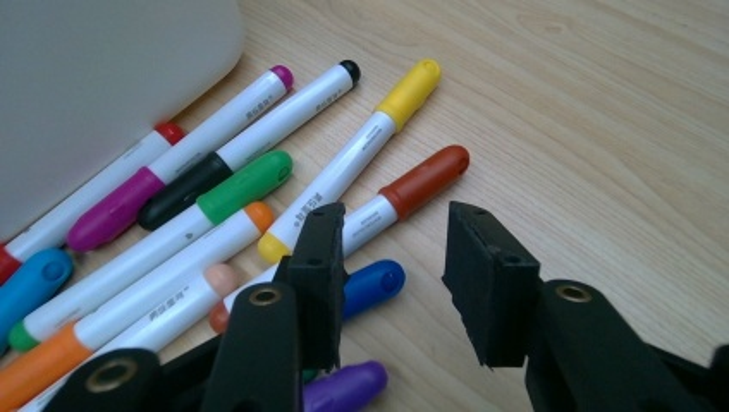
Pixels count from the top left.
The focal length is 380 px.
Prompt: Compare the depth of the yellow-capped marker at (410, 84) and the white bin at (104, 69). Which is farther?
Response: yellow-capped marker

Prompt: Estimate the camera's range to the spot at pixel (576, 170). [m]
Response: 0.185

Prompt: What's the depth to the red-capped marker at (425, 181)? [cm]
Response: 17.1

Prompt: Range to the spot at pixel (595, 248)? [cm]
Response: 16.8

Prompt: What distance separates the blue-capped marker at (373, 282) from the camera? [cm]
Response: 15.0

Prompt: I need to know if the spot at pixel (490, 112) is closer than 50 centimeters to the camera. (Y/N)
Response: Y.

